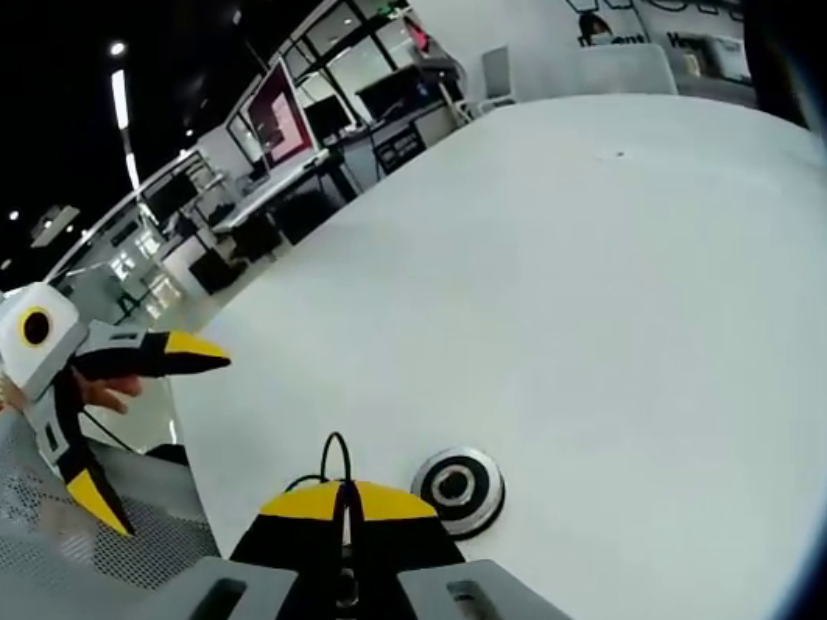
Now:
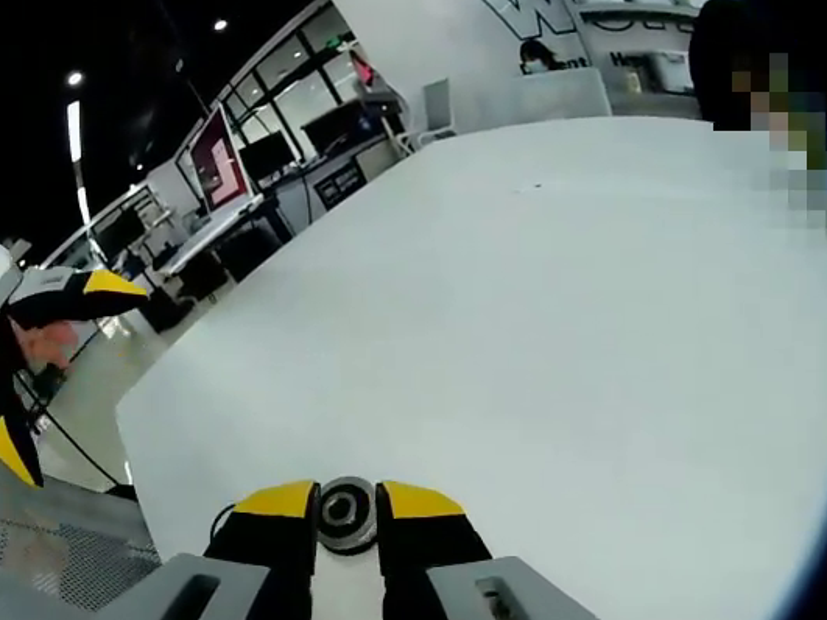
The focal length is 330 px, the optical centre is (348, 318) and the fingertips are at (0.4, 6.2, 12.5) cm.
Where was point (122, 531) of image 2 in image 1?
[169, 500]
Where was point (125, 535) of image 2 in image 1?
[172, 504]
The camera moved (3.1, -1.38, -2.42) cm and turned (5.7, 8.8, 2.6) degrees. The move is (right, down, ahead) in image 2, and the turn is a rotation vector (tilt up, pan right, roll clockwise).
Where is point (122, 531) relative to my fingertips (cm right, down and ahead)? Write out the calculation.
In image 1: (169, 500)
Lens distortion: too large to triangulate
Estimated depth ≈ 20.1 cm
Right of the camera ≈ -20.7 cm
Down from the camera ≈ 19.5 cm
From the fingertips = (right, down, depth) − fingertips = (-20.7, 19.5, 20.1) − (0.4, 6.2, 12.5) = (-21.1, 13.3, 7.6) cm
Between the fingers? no
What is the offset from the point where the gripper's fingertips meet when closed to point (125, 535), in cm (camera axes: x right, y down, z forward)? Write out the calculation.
In image 1: (172, 504)
Lens distortion: too large to triangulate
Estimated depth ≈ 20.0 cm
Right of the camera ≈ -20.3 cm
Down from the camera ≈ 19.7 cm
From the fingertips = (right, down, depth) − fingertips = (-20.3, 19.7, 20.0) − (0.4, 6.2, 12.5) = (-20.7, 13.5, 7.5) cm
Between the fingers? no
